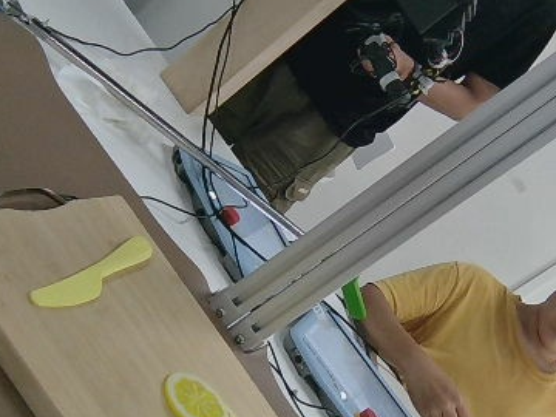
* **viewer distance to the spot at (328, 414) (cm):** 103.0
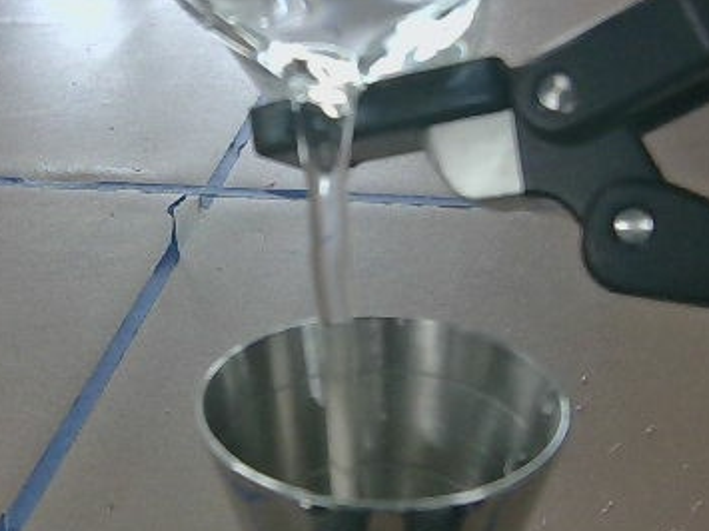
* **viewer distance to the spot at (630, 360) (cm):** 43.1
